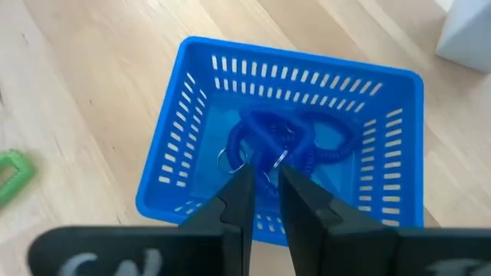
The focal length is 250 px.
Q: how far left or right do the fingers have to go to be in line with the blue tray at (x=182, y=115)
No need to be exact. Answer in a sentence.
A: The left/right gap between the gripper fingers and the blue tray at (x=182, y=115) measures 2 inches left.
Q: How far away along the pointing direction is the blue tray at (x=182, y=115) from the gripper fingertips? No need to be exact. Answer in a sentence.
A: Depth-wise, along the approach, the blue tray at (x=182, y=115) lies in front of the fingers by 2 inches.
